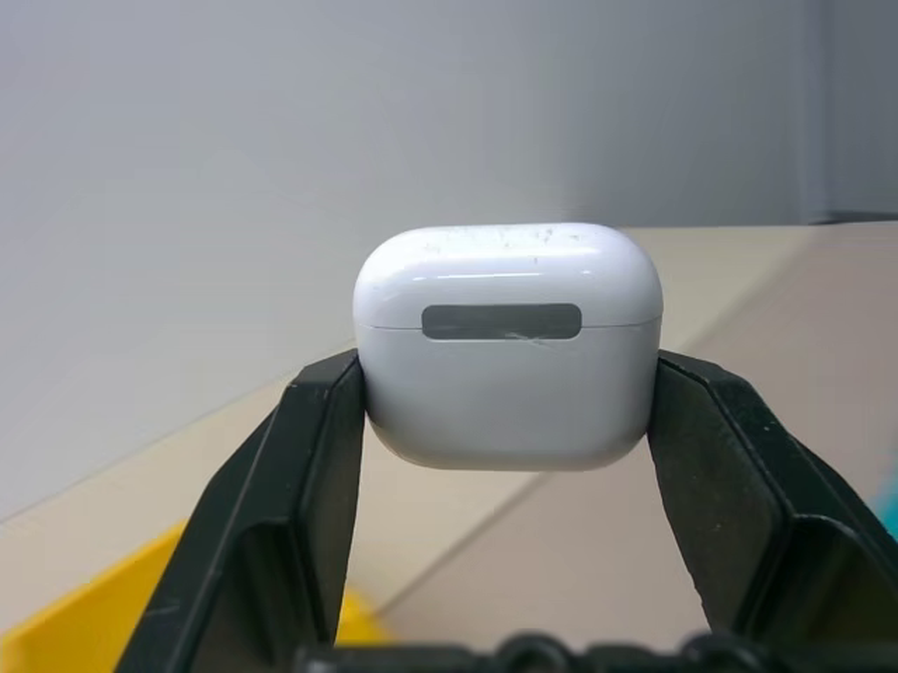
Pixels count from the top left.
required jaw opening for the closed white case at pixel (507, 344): 4.8 cm.
